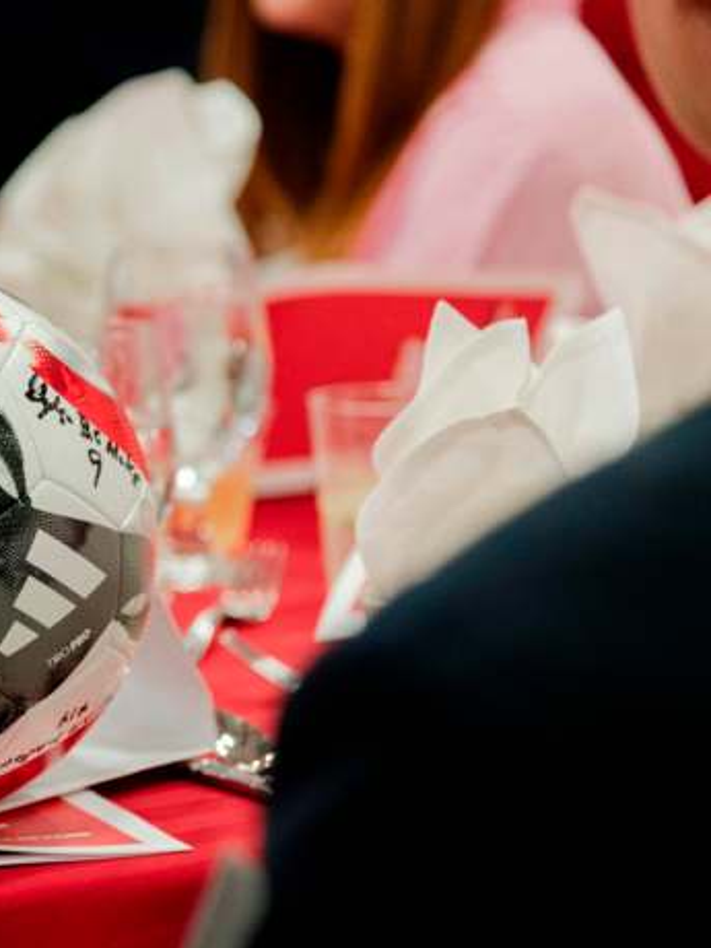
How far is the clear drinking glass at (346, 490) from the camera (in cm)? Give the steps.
Edge pixels: (398, 384), (326, 586)
True size across the view ≈ 9.6 cm
Apparent size = √((398 − 326)² + (586 − 384)²) = 214 px
Focal length ≈ 5120 px
Depth = focal length × true size / apparent size = 5120 × 9.6 / 214 = 229.7 cm
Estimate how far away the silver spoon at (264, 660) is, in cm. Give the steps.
Edge pixels: (219, 635), (294, 684)
True size across the view ≈ 3.8 cm
Apparent size = √((294 − 219)² + (684 − 635)²) = 90 px
Depth = focal length × true size / apparent size = 5120 × 3.8 / 90 = 216.2 cm
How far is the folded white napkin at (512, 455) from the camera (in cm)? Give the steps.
Edge pixels: (356, 530), (632, 353)
True size across the view ≈ 12.2 cm
Apparent size = √((632 − 356)² + (530 − 353)²) = 328 px
Depth = focal length × true size / apparent size = 5120 × 12.2 / 328 = 190.4 cm
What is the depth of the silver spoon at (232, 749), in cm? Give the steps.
Edge pixels: (191, 761), (267, 794)
True size across the view ≈ 3.3 cm
Apparent size = √((267 − 191)² + (794 − 761)²) = 83 px
Depth = focal length × true size / apparent size = 5120 × 3.3 / 83 = 203.6 cm
